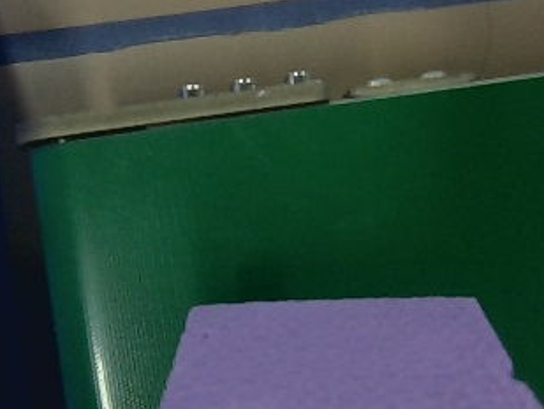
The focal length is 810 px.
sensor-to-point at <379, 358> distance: 142 millimetres
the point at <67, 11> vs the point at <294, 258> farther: the point at <67, 11>
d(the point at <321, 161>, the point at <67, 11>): 118 millimetres
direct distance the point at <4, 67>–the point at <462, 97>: 153 millimetres
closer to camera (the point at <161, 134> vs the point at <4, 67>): the point at <161, 134>
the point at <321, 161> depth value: 207 millimetres
